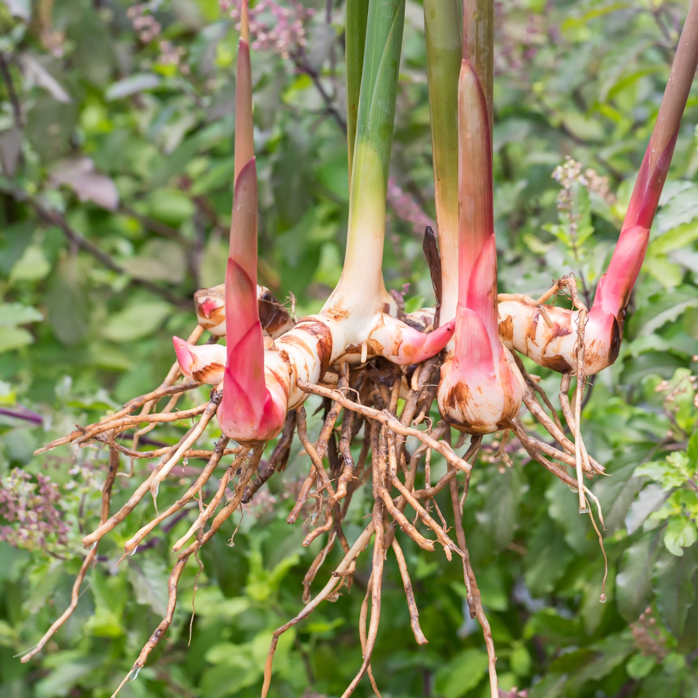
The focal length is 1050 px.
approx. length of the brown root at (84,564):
92 mm
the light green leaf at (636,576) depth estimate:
513 mm
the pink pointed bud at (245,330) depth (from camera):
350 mm
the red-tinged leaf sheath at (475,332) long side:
133 mm
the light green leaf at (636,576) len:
44 mm
